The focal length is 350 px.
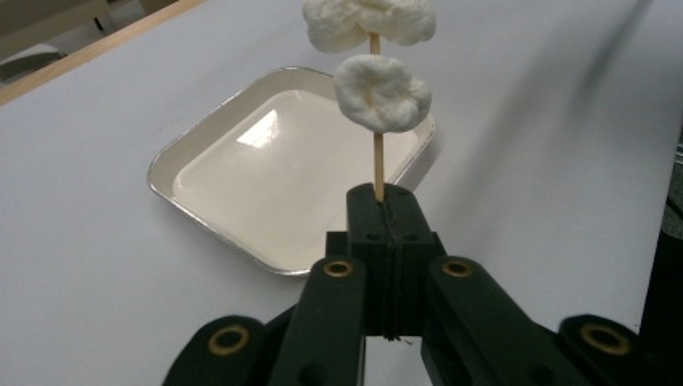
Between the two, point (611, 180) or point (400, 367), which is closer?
point (400, 367)

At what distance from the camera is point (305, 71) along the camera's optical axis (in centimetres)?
28.3

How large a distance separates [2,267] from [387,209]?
9.80 inches

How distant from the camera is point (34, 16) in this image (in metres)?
1.226

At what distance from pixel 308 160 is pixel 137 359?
148 millimetres

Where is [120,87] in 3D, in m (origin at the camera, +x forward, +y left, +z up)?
(0.334, 0.213, 0.102)

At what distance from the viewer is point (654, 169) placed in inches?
8.20

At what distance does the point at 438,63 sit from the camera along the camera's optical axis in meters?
0.304

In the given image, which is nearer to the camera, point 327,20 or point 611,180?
point 327,20

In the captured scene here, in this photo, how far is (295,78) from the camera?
0.288 metres

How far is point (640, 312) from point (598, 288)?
0.018m

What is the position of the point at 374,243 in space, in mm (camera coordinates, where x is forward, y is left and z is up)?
(82, -8, -12)

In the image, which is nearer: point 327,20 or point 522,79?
point 327,20

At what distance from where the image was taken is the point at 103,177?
25.3cm

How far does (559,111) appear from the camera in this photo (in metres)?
0.249

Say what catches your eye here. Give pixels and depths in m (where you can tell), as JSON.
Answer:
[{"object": "shallow metal tray", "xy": [200, 145], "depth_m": 0.254}, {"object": "thin wooden skewer", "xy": [376, 164]}]

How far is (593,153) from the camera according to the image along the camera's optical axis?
0.726 feet
